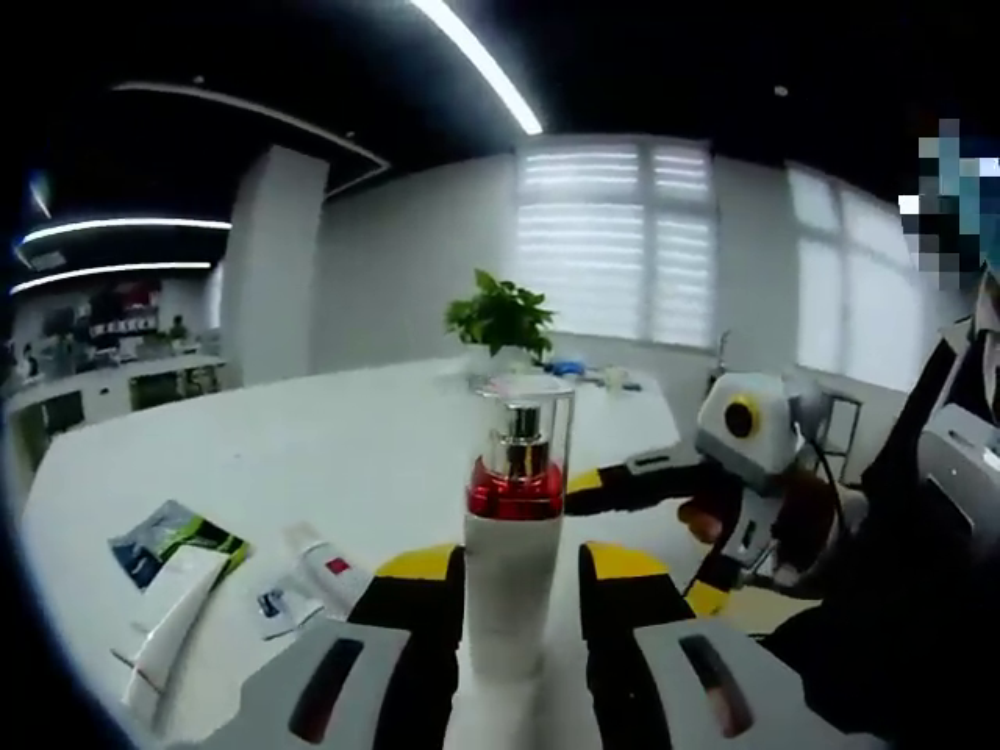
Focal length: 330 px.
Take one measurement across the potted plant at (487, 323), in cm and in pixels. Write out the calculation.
Real size ≈ 39.4 cm
Edges: (447, 307), (549, 350)
Apparent size = √((549 - 447)² + (350 - 307)²) = 111 px
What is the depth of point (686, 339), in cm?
215.9
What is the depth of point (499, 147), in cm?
235.8
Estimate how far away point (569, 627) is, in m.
0.181
